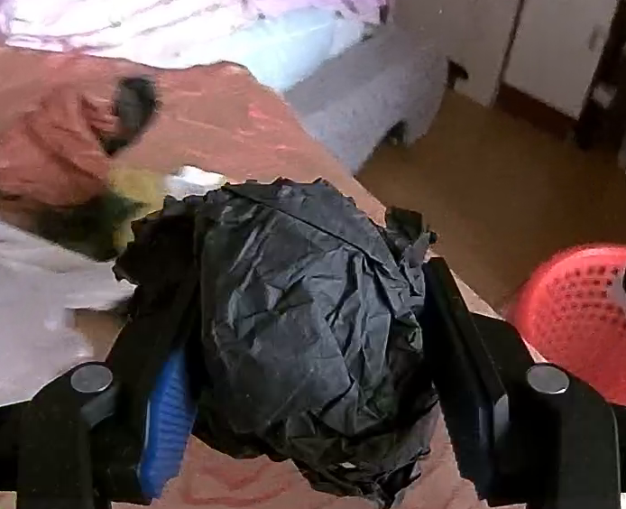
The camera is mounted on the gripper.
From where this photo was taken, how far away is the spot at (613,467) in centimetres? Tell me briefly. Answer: About 6.0 cm.
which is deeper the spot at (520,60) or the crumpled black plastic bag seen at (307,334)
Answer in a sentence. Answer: The spot at (520,60), it's more distant.
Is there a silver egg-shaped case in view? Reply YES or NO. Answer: NO
